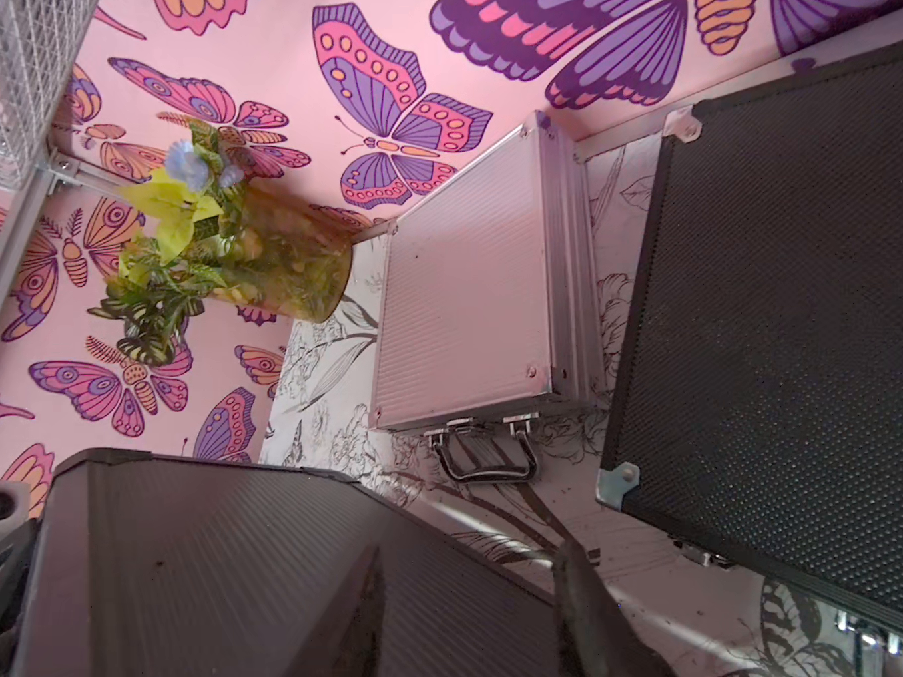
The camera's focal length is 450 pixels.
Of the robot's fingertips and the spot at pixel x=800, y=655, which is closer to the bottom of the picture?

the spot at pixel x=800, y=655

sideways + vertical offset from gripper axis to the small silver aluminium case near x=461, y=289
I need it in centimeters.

left by 0.7 cm, down by 5.4 cm

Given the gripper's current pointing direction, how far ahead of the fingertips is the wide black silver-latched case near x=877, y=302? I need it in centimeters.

8.7 cm

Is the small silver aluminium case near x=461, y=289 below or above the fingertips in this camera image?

above

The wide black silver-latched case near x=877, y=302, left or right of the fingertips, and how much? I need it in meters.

right by 0.149 m

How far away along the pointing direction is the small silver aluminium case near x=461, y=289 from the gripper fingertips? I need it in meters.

0.260 m

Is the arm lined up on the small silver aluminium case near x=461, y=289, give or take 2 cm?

no

